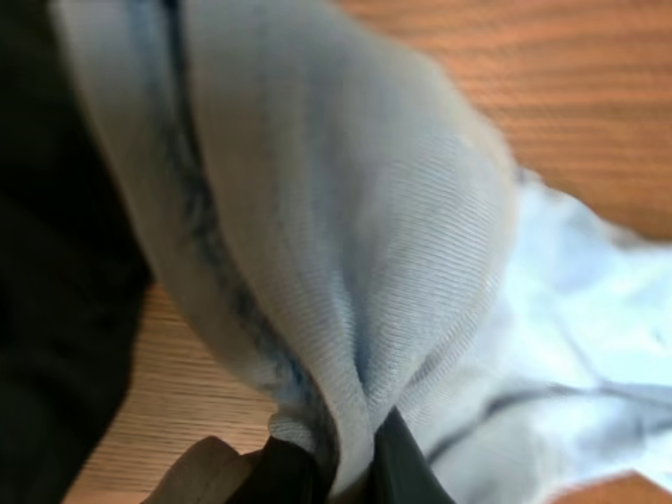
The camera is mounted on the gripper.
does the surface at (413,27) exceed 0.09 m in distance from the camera yes
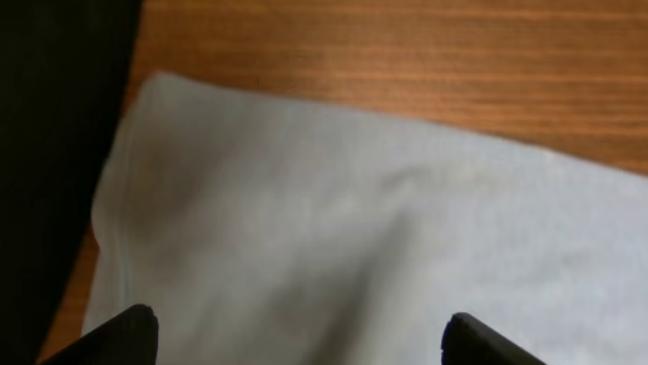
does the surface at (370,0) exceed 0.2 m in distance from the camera no
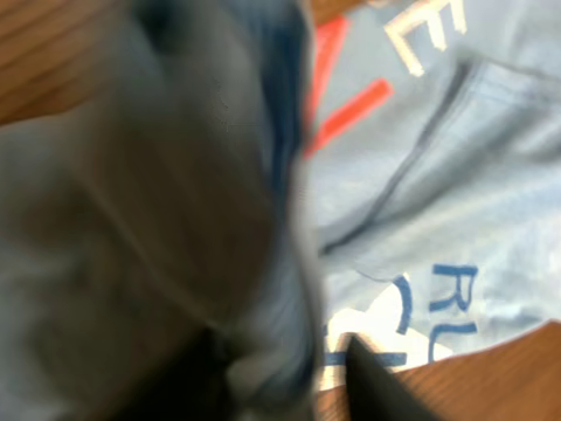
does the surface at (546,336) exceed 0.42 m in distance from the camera no
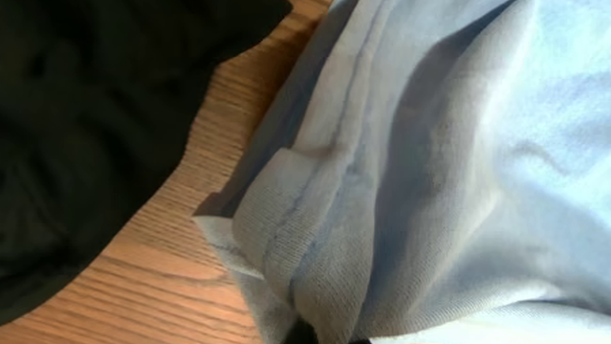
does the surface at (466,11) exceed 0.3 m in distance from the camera no
